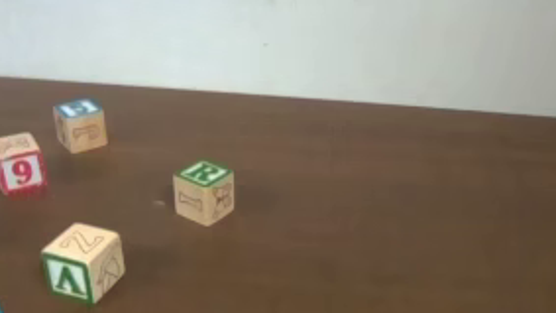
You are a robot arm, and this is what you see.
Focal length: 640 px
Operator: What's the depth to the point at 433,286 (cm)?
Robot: 38.2cm
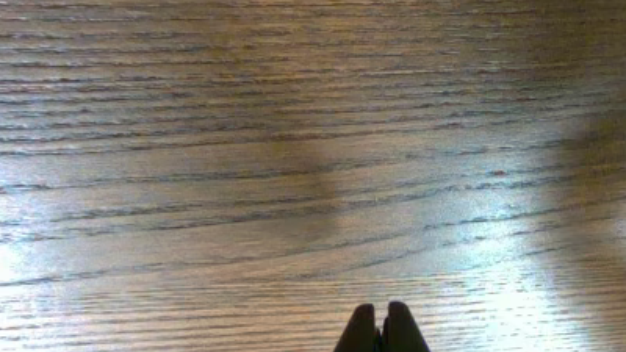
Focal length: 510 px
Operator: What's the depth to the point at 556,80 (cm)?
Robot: 9.2cm
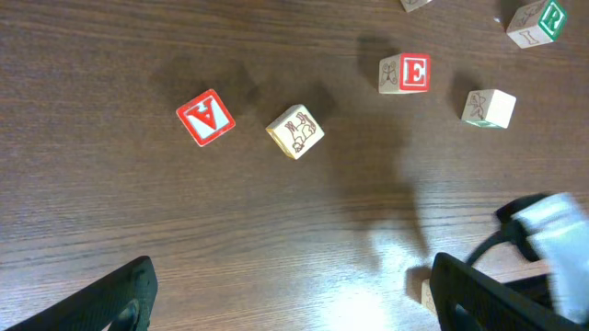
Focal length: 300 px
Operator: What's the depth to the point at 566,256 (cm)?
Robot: 18.7cm
